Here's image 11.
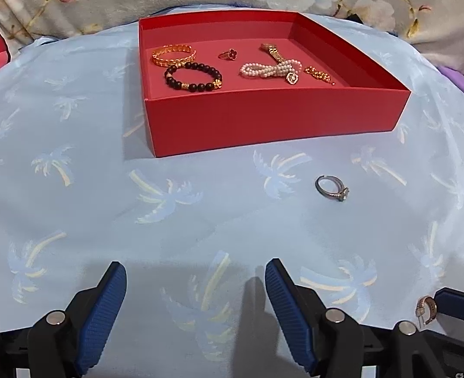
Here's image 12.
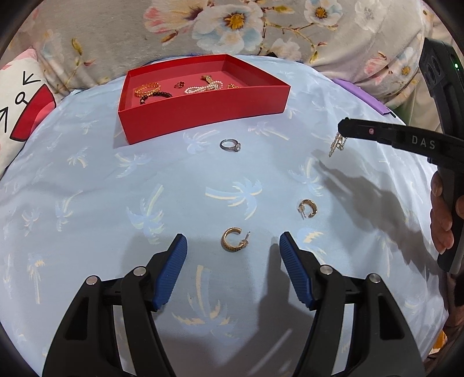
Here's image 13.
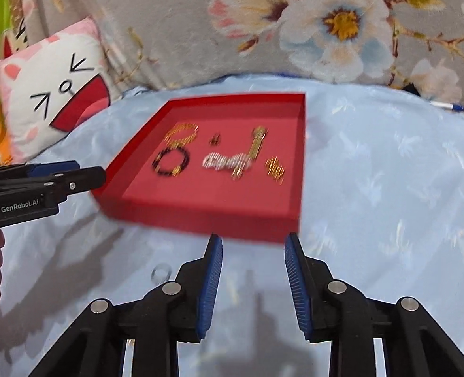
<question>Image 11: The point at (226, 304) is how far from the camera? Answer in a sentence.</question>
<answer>Its depth is about 121 mm.</answer>
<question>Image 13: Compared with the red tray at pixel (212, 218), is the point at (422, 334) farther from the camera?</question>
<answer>no</answer>
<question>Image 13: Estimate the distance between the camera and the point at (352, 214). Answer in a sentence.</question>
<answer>The depth is 238 mm.</answer>
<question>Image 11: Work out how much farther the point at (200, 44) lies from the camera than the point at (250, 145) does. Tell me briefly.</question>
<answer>by 131 mm</answer>
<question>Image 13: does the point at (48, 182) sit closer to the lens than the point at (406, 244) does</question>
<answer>yes</answer>
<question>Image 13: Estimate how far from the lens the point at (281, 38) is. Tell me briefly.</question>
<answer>Somewhere near 405 mm.</answer>
